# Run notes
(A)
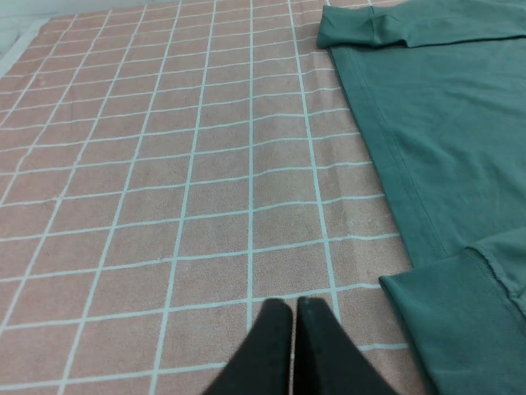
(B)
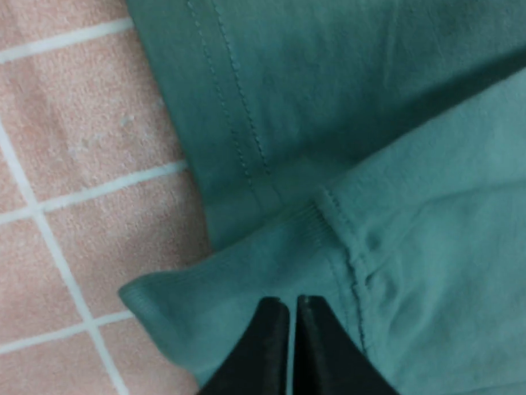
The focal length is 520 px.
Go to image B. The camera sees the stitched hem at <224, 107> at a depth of 0.149 m.
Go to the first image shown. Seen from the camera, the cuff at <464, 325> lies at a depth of 0.258 m.
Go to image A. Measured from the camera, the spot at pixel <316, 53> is 0.531 m away.
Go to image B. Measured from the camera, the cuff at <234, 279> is 0.163 m away.
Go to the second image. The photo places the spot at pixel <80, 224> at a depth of 0.151 m.
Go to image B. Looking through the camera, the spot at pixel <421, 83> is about 0.158 m away.
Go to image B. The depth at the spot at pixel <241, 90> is 0.149 m.
